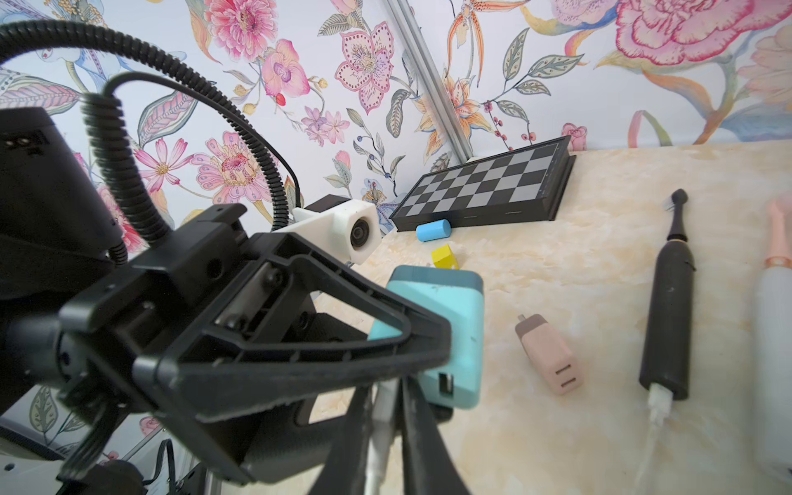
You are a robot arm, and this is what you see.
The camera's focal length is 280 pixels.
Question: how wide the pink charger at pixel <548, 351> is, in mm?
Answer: 30 mm

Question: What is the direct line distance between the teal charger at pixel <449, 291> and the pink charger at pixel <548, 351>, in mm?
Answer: 165 mm

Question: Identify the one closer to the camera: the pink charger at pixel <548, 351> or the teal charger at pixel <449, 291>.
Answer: the teal charger

